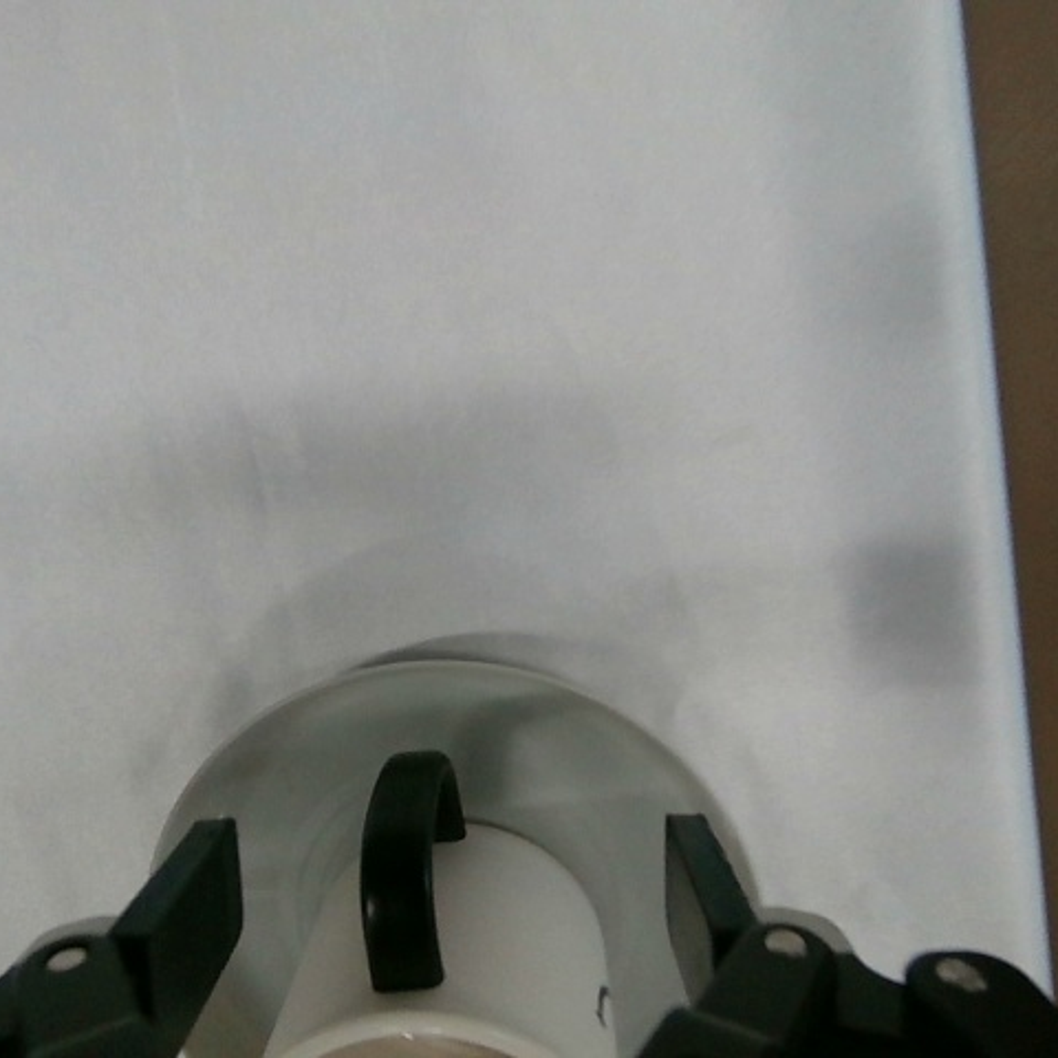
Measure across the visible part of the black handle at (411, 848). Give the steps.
Real size ≈ 5.6 cm
Edges: (390, 991), (427, 750)
Size in the image = √((427 − 390)² + (991 − 750)²) = 244 px
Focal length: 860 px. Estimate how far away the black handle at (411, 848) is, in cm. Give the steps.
Distance = focal length × real size ÷ size in the image = 860 × 5.6 ÷ 244 = 19.7 cm
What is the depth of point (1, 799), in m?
0.262
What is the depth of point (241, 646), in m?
0.248
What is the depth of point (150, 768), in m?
0.257
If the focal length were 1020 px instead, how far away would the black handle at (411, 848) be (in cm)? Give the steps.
Distance = focal length × real size ÷ size in the image = 1020 × 5.6 ÷ 244 = 23.4 cm
